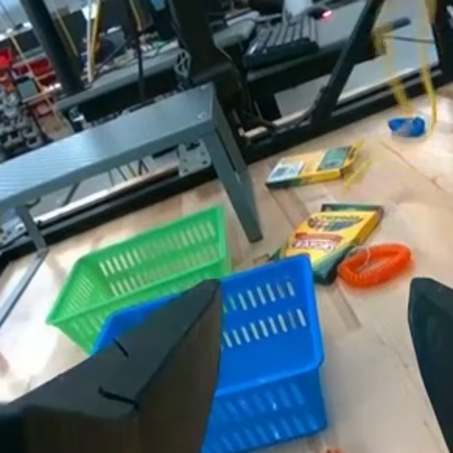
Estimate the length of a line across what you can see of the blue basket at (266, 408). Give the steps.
Real size ≈ 11.5 cm
Edges: (256, 268), (264, 447)
Apparent size = sqrt((264 - 256)^2 + (447 - 268)^2) = 179 px
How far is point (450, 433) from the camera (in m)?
0.088
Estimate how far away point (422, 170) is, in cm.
53.0
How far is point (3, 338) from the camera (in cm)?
52.4
